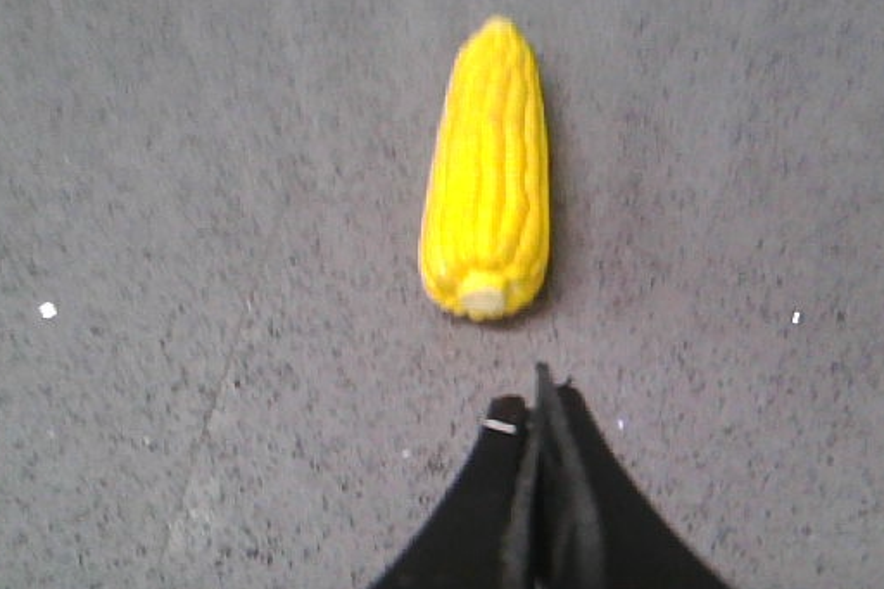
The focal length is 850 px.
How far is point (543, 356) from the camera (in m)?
0.328
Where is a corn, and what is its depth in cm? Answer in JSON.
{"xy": [486, 215], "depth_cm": 31.8}
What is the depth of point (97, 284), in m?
0.350
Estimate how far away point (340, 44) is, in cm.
46.2
